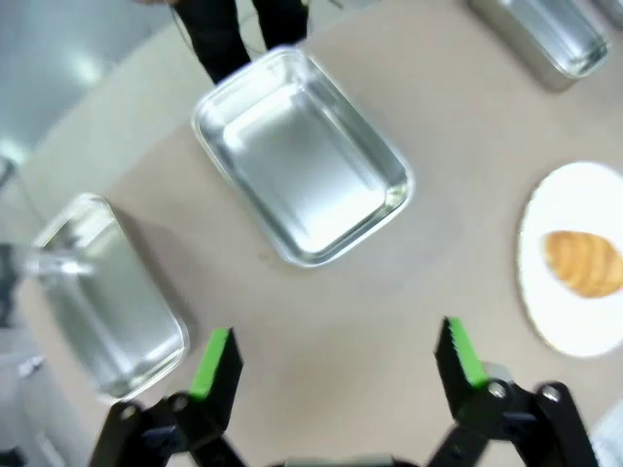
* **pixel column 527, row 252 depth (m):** 0.31
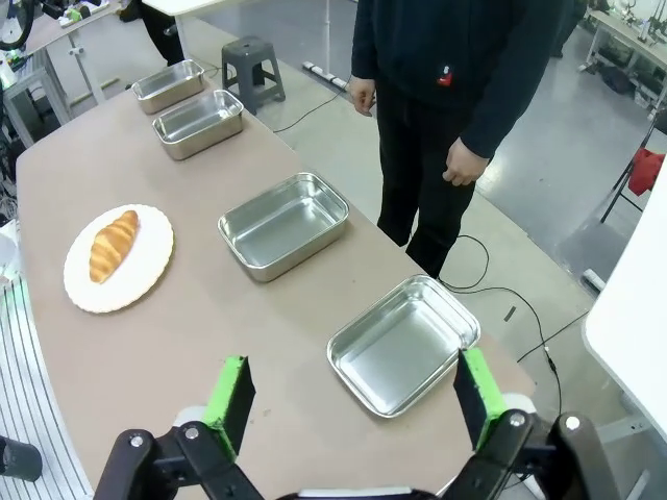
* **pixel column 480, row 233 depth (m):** 1.74
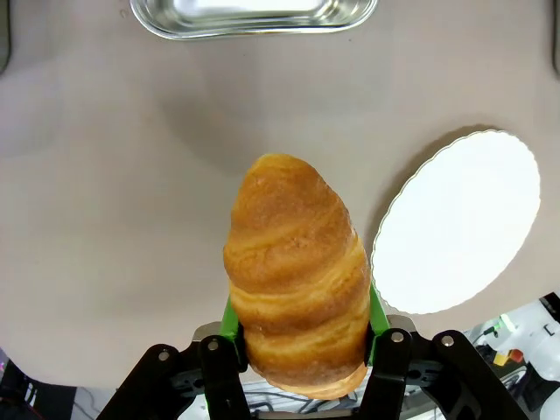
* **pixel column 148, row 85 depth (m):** 0.19
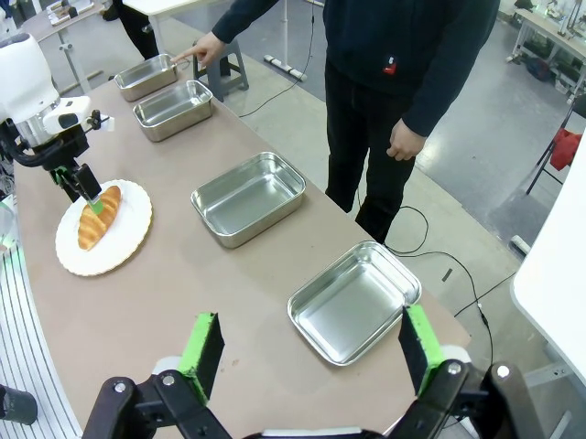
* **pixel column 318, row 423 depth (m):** 0.40
